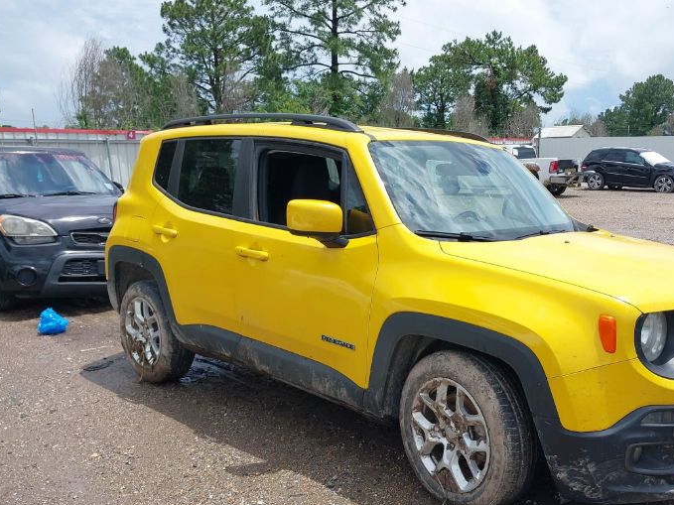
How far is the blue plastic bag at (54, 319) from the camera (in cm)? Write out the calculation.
Edges: (38, 322), (69, 322)
True size ≈ 30.9 cm
Size in pixels = 69 − 38 = 31 px
Focal length ≈ 700 px
Depth = focal length × true size ÷ size in pixels = 700 × 30.9 ÷ 31 = 697.7 cm
